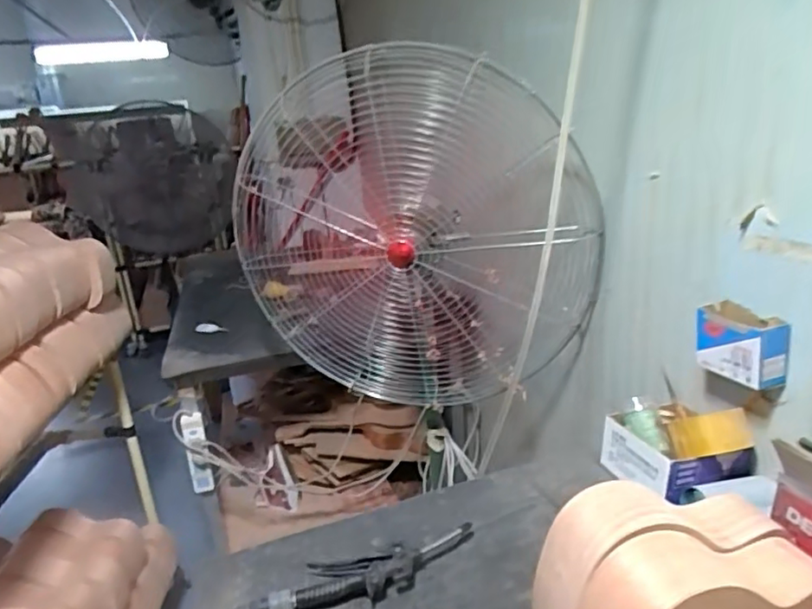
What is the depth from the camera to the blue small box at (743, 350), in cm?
81.9
